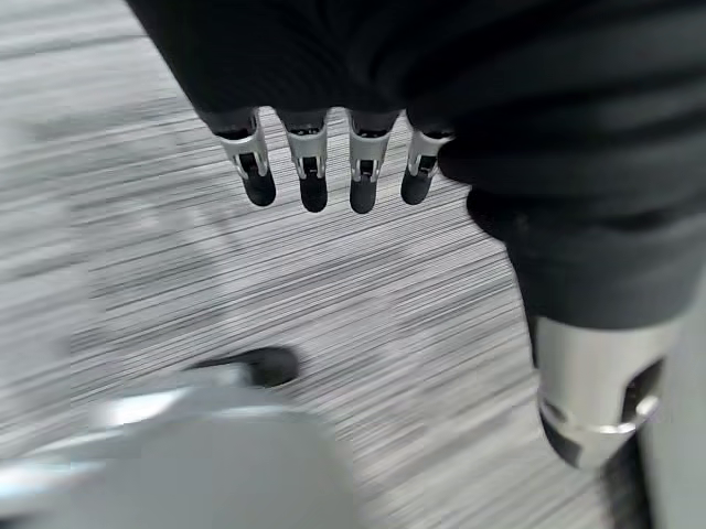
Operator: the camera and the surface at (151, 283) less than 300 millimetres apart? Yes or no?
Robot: no
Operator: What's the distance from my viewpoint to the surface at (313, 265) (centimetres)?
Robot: Depth: 58.8 centimetres.
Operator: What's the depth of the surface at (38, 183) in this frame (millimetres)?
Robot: Somewhere near 480 millimetres.
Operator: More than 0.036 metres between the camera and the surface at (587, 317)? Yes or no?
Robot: yes
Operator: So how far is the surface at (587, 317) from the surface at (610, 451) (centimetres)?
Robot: 7.5 centimetres
